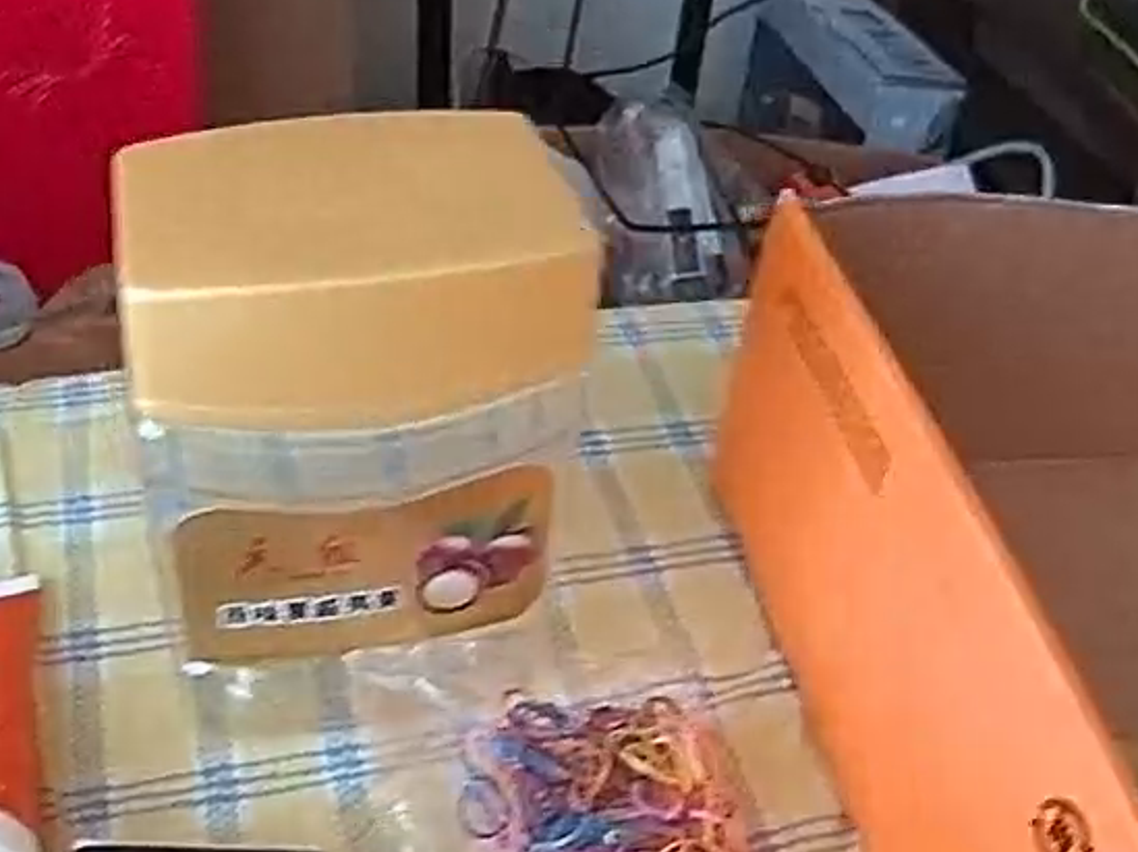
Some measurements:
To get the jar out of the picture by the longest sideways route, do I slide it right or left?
right
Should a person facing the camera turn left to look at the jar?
no
